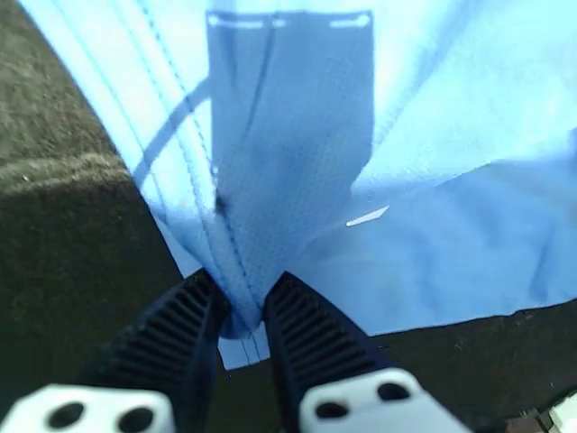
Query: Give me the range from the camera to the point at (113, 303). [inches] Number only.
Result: 7.6
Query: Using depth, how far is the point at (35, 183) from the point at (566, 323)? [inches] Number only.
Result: 10.9
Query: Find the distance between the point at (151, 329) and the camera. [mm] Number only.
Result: 93
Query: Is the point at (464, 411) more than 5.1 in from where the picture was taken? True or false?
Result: True
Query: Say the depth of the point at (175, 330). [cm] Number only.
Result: 9.5
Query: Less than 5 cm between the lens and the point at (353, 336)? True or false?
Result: False
